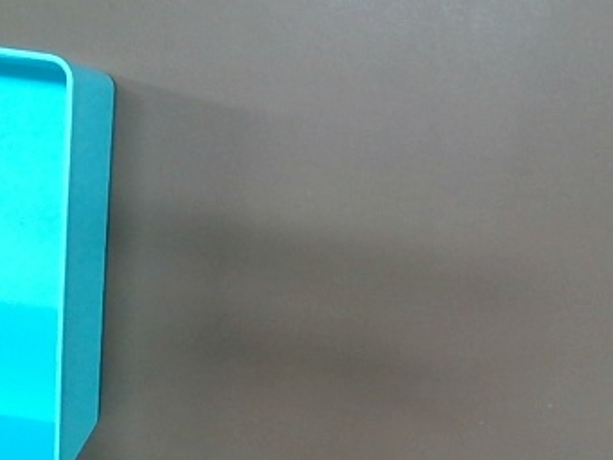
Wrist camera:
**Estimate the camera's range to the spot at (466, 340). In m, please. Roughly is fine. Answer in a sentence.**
The distance from the camera to the spot at (466, 340) is 0.56 metres.

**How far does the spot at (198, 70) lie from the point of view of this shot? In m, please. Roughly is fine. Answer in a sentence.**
Looking through the camera, the spot at (198, 70) is about 0.54 metres away.

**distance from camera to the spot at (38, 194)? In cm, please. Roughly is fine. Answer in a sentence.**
Looking through the camera, the spot at (38, 194) is about 57 centimetres away.

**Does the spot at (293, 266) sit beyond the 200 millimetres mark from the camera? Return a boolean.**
true

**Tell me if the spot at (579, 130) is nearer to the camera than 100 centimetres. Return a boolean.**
true

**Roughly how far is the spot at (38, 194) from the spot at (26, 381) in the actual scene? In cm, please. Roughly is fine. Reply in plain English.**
Straight-line distance, the spot at (38, 194) to the spot at (26, 381): 16 centimetres.

